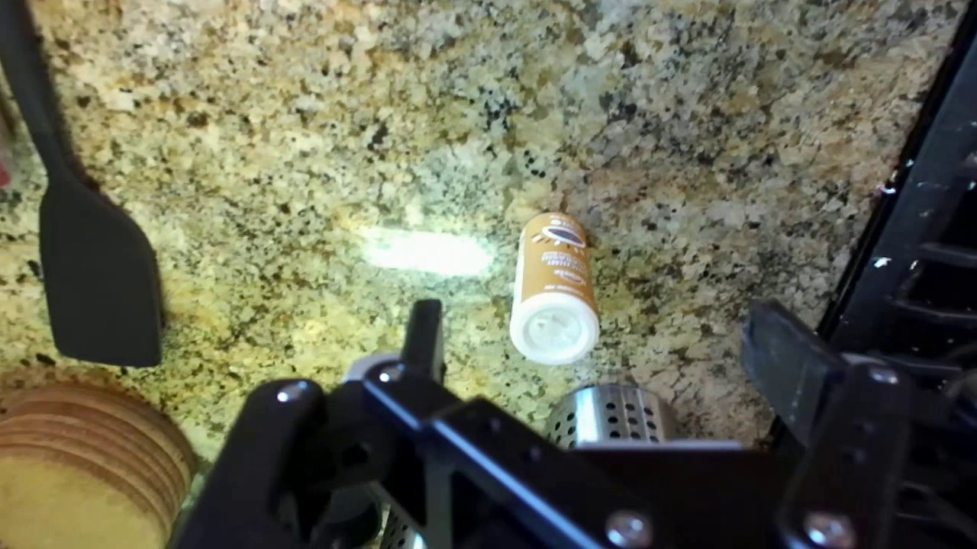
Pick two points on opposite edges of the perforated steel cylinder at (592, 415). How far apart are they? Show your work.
Real size ~ 10.1 cm
Edge pixels: (549, 419), (667, 410)
Size in pixels = sqrt((667 - 549)**2 + (419 - 410)**2) = 118 px
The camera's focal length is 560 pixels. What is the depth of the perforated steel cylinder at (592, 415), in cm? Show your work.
Distance = focal length * real size / size in pixels = 560 * 10.1 / 118 = 47.9 cm
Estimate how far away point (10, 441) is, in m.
0.49
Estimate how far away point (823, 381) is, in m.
0.13
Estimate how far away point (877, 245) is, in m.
0.39
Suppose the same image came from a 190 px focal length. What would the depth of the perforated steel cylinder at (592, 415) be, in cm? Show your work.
Distance = focal length * real size / size in pixels = 190 * 10.1 / 118 = 16.3 cm
